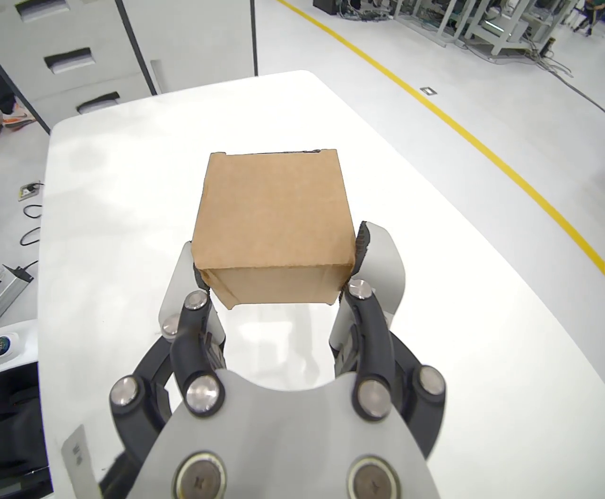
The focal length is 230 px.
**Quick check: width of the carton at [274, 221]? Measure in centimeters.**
7.3 cm

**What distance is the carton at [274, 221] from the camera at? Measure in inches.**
Approximately 4.2 in.

